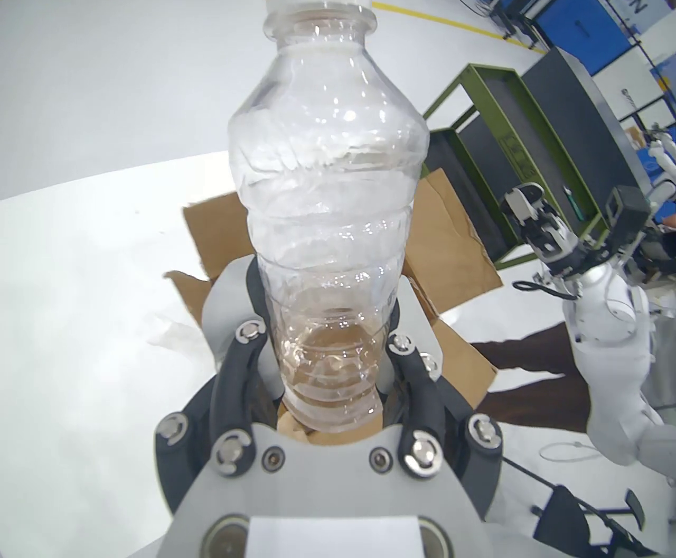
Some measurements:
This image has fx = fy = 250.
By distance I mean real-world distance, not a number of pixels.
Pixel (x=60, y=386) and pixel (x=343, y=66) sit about 53 centimetres from each other.
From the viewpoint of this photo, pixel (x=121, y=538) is 33 centimetres away.
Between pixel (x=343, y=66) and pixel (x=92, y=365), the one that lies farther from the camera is pixel (x=92, y=365).
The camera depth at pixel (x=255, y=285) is 11 centimetres.
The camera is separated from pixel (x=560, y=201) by 89 centimetres.
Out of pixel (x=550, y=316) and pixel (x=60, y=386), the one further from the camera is pixel (x=550, y=316).
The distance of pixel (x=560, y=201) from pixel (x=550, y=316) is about 145 centimetres.
